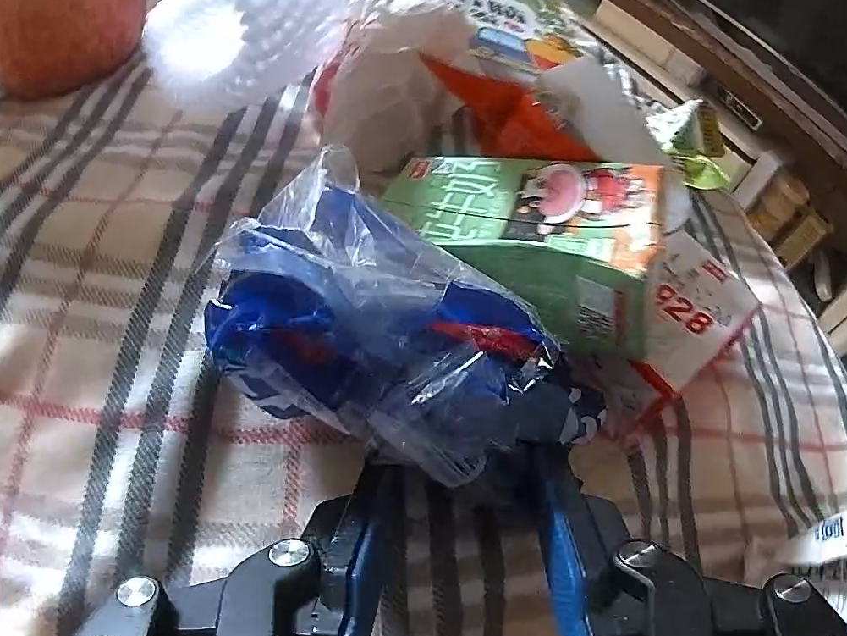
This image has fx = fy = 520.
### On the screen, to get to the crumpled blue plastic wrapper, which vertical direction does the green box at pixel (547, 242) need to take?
down

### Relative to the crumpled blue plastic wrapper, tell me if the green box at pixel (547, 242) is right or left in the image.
right

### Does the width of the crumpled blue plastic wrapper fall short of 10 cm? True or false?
true

